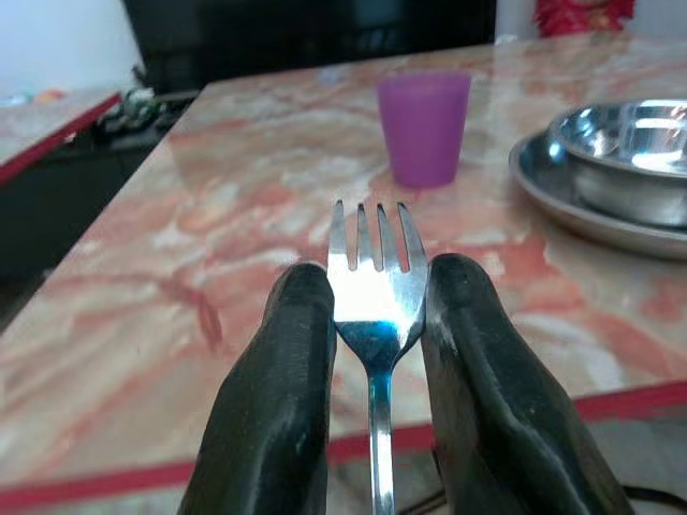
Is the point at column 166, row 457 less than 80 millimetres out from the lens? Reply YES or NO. NO.
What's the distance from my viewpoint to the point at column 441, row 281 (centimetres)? The point at column 441, row 281 sits about 8.8 centimetres away.
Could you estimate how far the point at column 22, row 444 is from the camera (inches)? Roughly 8.1 inches.
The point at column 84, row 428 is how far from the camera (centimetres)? It's roughly 20.9 centimetres from the lens.
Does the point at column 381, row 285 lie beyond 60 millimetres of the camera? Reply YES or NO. YES.
